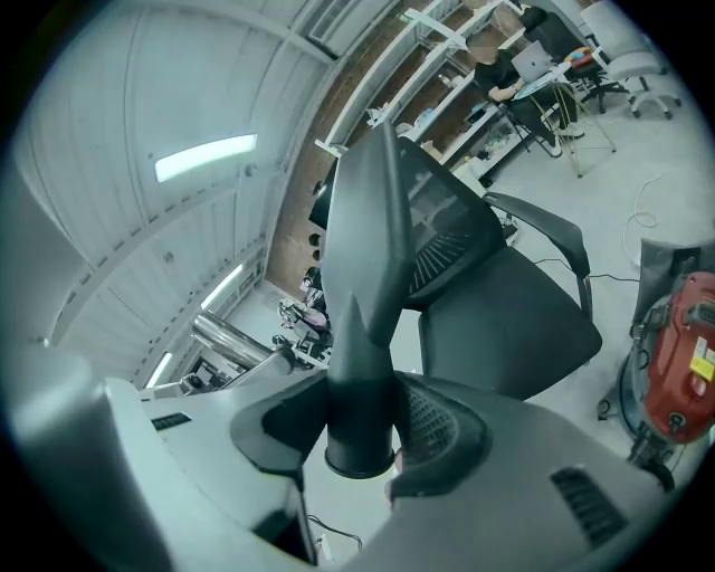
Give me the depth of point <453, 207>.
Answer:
about 0.477m
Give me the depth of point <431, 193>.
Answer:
about 0.494m
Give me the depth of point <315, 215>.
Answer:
about 2.803m
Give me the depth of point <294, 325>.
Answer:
about 2.417m
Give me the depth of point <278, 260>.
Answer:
about 4.697m
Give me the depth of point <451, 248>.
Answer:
about 0.550m
